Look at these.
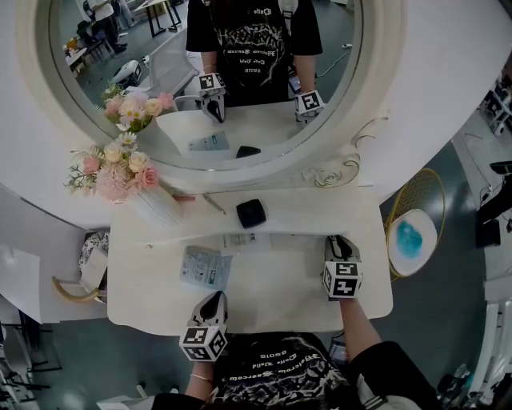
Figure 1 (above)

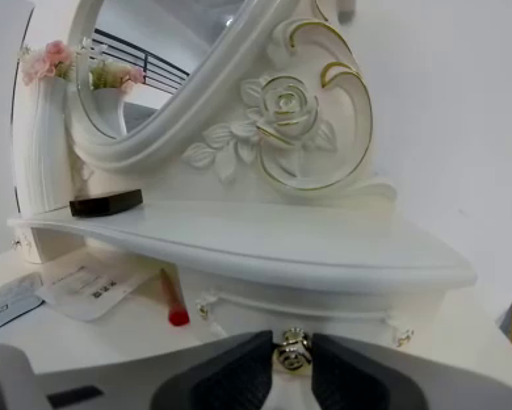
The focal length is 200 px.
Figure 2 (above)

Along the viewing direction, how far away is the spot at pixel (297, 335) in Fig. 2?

3.7 inches

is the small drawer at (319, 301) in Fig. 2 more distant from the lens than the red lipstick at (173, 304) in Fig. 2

No

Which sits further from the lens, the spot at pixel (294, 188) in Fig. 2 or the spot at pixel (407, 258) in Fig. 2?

The spot at pixel (294, 188) in Fig. 2

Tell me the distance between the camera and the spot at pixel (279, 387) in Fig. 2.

3.9 inches

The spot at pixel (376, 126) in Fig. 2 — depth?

6.6 inches

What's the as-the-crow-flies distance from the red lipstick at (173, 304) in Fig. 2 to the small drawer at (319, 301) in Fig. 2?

5.9 inches

